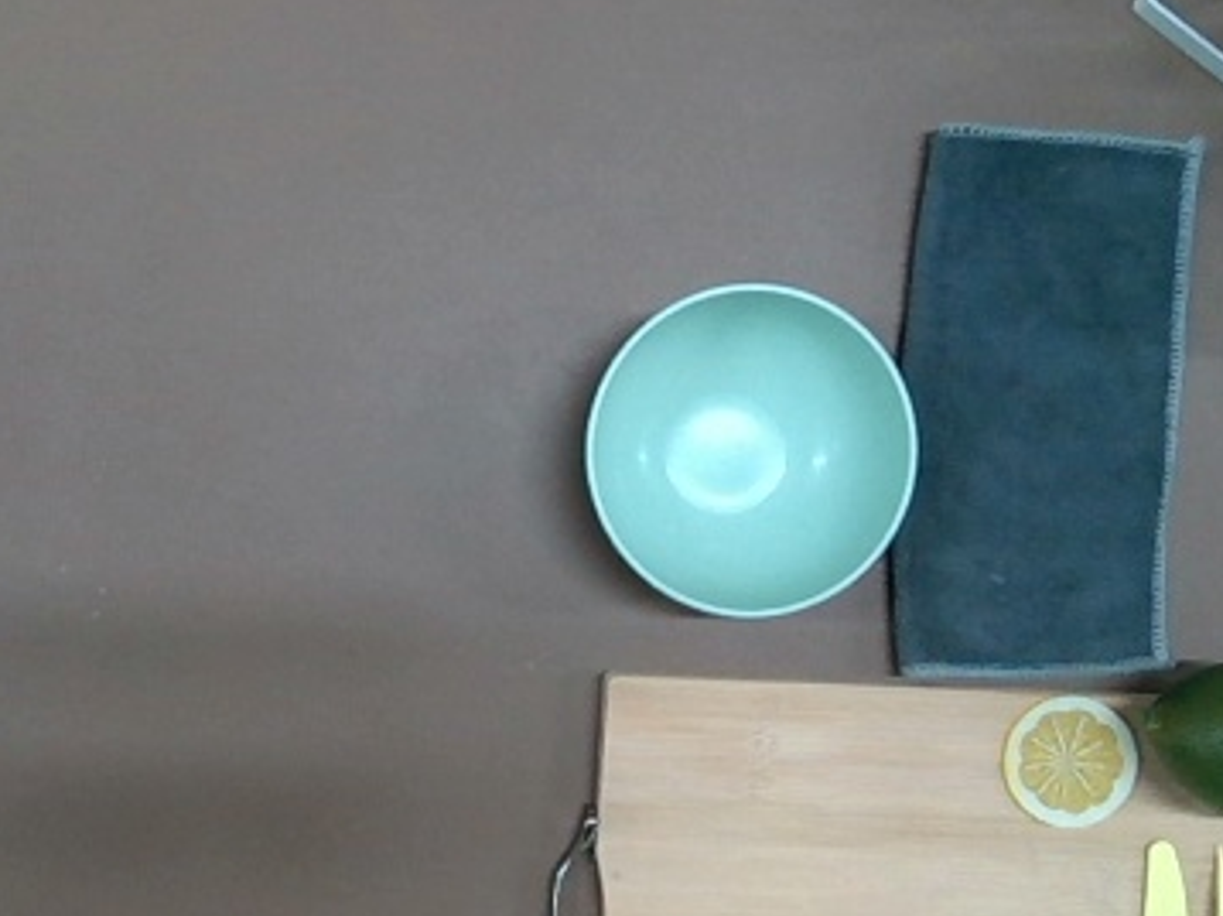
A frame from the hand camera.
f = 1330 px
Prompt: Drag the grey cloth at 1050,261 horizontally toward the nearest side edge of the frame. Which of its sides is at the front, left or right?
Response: right

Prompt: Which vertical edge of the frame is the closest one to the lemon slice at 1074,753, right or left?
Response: right

